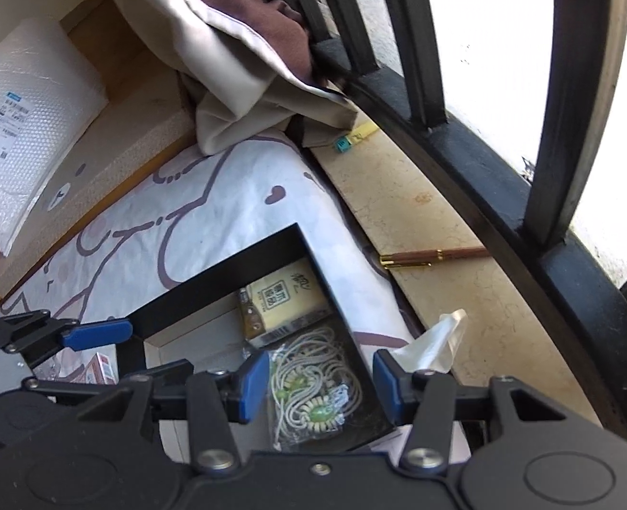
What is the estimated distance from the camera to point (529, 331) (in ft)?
0.931

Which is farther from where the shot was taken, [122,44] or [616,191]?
[122,44]

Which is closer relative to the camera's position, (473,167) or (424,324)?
(473,167)

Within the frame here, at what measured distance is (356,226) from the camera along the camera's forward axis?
0.431 metres

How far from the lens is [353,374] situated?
24.4cm

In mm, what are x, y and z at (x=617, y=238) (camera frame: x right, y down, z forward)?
(215, -14, 184)

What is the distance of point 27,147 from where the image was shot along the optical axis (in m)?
0.508

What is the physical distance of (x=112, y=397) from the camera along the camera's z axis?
7.5cm

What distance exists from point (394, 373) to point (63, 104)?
30.78 inches

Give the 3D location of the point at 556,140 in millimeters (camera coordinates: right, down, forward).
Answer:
(116, -56, 136)

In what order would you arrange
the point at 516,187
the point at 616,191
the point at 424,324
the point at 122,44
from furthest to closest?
the point at 122,44 → the point at 424,324 → the point at 516,187 → the point at 616,191

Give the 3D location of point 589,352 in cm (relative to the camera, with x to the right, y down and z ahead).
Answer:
(17.5, 6.0, 16.9)

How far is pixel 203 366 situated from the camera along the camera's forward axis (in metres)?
0.316

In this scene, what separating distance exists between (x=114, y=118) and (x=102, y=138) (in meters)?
0.049

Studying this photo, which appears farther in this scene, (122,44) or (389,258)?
(122,44)

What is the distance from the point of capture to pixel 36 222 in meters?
0.501

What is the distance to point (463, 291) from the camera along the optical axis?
32.8 centimetres

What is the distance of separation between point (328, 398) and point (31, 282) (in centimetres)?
62.8

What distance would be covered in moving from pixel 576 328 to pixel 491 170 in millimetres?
138

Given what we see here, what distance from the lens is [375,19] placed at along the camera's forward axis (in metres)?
0.296

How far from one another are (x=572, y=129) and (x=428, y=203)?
267mm

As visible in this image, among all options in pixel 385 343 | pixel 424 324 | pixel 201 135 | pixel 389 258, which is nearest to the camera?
pixel 385 343

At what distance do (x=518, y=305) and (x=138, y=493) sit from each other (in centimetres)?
34.1
